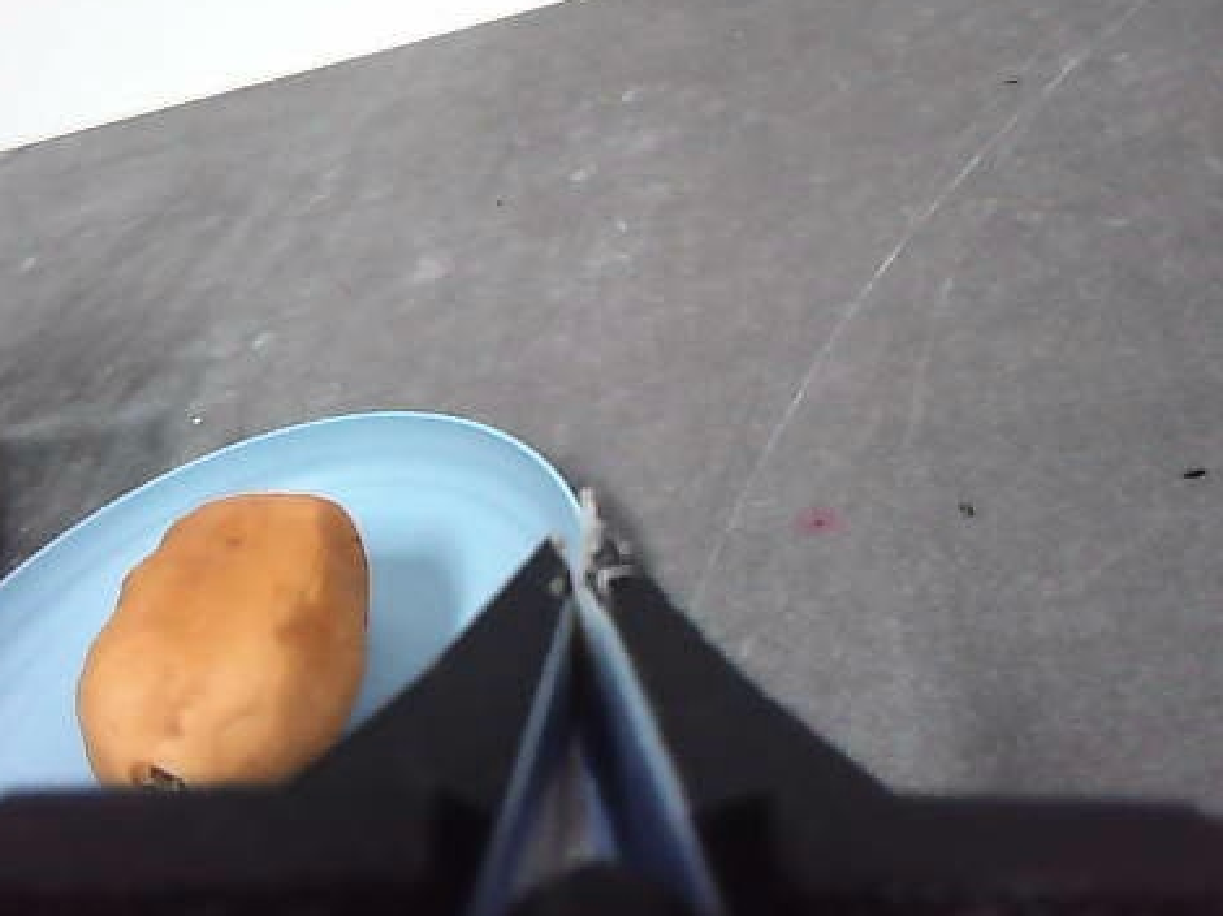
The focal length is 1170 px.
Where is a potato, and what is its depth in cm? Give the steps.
Pixel: (222, 677)
Opposite edges: (97, 640), (365, 640)
Size in pixels = 365 − 97 = 268 px
Real size ≈ 5.9 cm
Distance from the camera = focal length × real size / size in pixels = 1170 × 5.9 / 268 = 25.8 cm
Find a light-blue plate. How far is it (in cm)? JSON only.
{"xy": [451, 503], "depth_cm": 35.0}
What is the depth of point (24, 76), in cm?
84.4
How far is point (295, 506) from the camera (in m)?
0.295
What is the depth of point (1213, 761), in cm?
22.5
